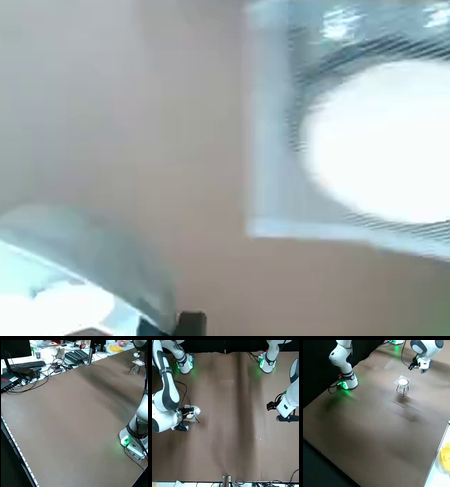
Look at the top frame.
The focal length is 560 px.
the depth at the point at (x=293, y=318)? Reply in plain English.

In this image, the depth of the point at (x=293, y=318) is roughly 55.2 cm.

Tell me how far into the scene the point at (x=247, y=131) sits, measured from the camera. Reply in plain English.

The point at (x=247, y=131) sits 40.1 cm from the camera.

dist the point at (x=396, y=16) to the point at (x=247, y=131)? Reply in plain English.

The estimated distance from the point at (x=247, y=131) to the point at (x=396, y=16) is 21.8 cm.

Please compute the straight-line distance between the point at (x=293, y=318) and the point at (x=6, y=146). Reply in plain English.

The vector from the point at (x=293, y=318) to the point at (x=6, y=146) has a length of 31.5 cm.

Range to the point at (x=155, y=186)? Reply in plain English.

In camera coordinates, the point at (x=155, y=186) has a depth of 46.4 cm.

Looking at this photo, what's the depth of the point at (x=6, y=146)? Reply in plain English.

From the viewpoint of this photo, the point at (x=6, y=146) is 47.3 cm away.

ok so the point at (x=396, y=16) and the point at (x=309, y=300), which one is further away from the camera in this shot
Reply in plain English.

Of the two, the point at (x=396, y=16) and the point at (x=309, y=300), the farther is the point at (x=309, y=300).

